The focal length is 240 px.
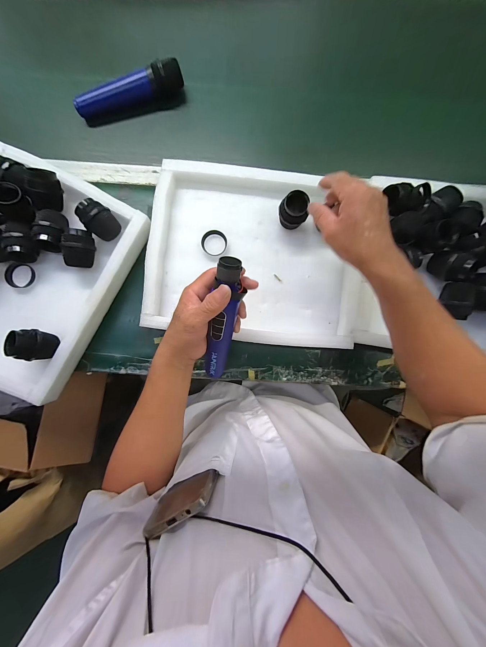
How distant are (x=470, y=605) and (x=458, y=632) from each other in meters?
0.029

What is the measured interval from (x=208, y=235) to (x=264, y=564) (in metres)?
0.416

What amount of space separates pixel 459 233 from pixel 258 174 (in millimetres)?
334

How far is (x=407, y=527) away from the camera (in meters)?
0.183

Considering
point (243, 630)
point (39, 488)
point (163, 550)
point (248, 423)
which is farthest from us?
point (39, 488)

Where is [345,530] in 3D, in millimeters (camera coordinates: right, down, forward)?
(83, 169, 194)

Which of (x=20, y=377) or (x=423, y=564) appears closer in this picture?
(x=423, y=564)

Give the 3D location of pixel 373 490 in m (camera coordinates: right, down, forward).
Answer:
(0.119, 0.153, 0.218)

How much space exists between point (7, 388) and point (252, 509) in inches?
16.57

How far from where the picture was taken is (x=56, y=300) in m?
0.410

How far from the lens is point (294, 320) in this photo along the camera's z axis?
1.375ft

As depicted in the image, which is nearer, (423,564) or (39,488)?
(423,564)

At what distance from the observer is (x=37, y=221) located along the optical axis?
374 mm

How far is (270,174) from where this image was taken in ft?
1.354

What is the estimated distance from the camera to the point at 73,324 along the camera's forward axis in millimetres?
397

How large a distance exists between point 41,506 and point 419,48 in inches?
57.10

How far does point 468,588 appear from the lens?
0.158 meters

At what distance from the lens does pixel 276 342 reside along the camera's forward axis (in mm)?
418

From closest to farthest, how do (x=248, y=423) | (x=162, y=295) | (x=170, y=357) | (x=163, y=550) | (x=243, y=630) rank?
(x=243, y=630) < (x=163, y=550) < (x=170, y=357) < (x=248, y=423) < (x=162, y=295)

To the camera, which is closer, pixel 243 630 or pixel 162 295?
pixel 243 630

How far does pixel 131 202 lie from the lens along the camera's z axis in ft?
1.460

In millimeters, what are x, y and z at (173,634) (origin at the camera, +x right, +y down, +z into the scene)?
(-40, 178, 137)

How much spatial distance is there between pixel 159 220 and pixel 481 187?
0.596 meters
